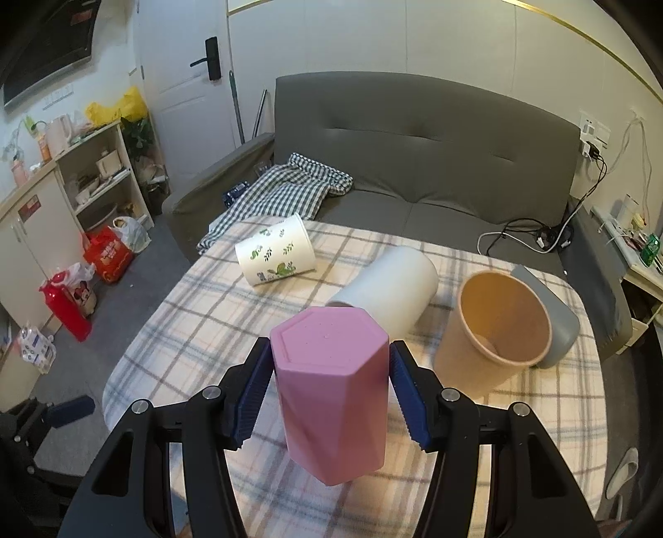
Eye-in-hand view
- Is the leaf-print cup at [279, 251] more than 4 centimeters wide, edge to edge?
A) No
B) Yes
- B
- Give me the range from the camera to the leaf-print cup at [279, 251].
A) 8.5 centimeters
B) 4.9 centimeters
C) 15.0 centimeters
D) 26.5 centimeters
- D
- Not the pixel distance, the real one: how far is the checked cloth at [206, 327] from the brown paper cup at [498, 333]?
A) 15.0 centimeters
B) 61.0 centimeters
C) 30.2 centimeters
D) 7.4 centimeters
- C
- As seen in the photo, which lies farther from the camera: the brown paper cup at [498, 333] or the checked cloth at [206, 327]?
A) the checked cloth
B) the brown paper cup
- A
